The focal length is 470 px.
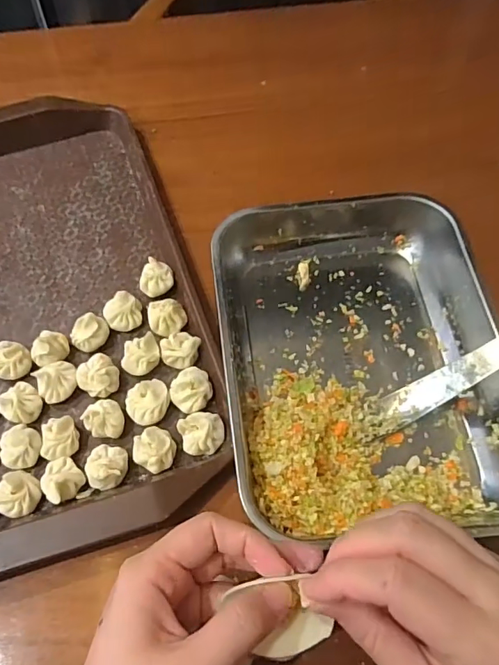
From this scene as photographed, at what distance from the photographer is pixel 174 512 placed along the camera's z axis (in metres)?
0.28

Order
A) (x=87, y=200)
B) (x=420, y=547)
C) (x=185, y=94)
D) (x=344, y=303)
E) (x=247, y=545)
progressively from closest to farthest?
(x=420, y=547), (x=247, y=545), (x=344, y=303), (x=87, y=200), (x=185, y=94)

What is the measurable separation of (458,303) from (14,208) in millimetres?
383

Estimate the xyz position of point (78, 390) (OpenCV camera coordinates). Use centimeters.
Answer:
(-12.6, 4.4, 33.3)

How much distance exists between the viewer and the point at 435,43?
1.952 ft

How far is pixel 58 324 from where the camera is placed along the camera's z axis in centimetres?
36.4

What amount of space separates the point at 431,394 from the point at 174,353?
180mm

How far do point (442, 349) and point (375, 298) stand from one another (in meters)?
0.06

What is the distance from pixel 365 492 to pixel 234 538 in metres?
0.10

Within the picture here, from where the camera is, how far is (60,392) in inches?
12.62

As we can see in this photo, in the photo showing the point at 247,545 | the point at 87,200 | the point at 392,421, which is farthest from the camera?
the point at 87,200

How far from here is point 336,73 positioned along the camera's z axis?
0.56 m

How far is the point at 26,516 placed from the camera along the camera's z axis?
0.28 metres

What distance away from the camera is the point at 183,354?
0.34 m

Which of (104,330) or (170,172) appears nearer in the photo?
(104,330)

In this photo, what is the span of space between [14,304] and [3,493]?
0.525 ft

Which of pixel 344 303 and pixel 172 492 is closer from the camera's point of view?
pixel 172 492

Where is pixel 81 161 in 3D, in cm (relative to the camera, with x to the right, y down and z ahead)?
(-16.5, -16.3, 46.7)

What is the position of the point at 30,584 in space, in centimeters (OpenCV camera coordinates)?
(-13.9, 16.1, 26.9)

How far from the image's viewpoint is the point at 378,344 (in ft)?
1.22

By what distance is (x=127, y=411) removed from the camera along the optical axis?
1.055 feet

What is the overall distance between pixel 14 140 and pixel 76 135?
0.211 ft

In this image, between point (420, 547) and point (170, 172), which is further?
point (170, 172)
